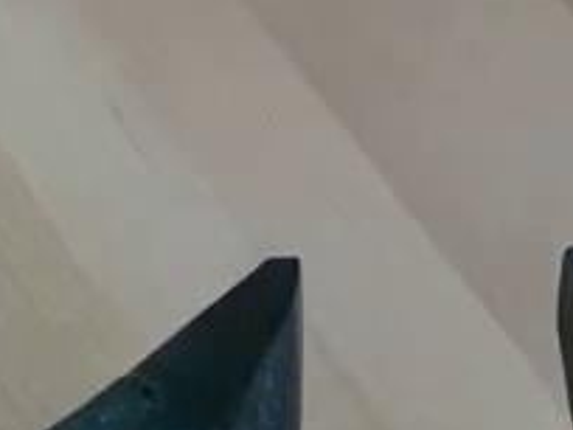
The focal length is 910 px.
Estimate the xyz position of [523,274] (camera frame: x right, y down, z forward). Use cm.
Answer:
(7.7, 1.9, 29.1)

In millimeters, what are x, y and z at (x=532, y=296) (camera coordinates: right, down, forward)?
(79, 26, 289)

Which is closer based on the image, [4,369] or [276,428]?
[276,428]

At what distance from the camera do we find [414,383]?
28.2 centimetres

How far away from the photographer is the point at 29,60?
0.31 meters

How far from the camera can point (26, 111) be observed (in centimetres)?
30.5

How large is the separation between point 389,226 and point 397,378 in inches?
1.89

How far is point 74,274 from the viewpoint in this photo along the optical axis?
0.955 ft

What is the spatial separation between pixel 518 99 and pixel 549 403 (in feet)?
0.33

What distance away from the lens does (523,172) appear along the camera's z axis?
300 millimetres

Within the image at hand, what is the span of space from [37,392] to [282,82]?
0.12m

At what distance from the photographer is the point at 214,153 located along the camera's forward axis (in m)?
0.30

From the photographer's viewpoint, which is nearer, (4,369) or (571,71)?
(4,369)

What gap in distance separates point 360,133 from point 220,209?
0.05 m

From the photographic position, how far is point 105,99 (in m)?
0.31

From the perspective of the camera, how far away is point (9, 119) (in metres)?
0.30

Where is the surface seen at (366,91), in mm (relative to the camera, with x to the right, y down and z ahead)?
(28, -42, 308)

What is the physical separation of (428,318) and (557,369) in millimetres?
43

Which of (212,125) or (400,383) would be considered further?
(212,125)

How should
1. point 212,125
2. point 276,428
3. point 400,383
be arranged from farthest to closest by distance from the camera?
point 212,125 → point 400,383 → point 276,428

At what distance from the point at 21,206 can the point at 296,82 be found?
98mm

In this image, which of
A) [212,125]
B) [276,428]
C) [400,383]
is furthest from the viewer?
[212,125]

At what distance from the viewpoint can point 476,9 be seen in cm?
31.6
